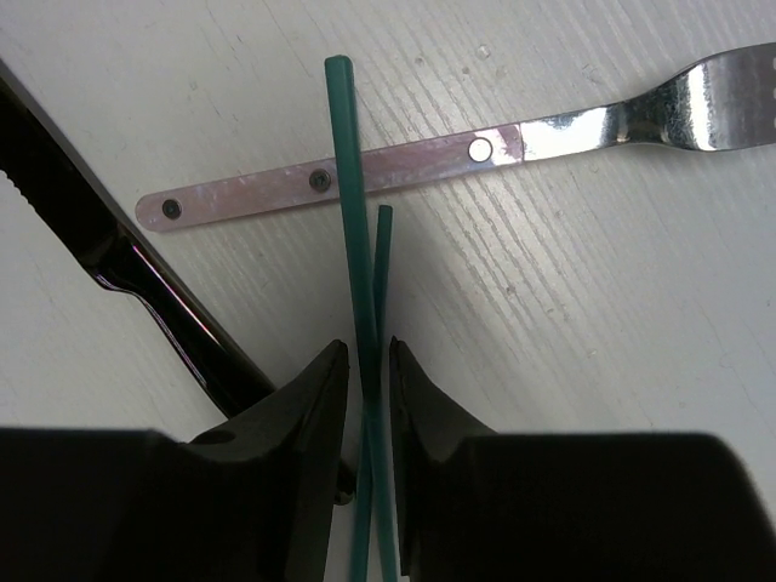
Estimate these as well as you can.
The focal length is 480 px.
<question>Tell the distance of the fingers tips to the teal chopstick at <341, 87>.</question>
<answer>78 mm.</answer>
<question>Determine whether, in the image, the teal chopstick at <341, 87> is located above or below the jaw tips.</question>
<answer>Above.</answer>
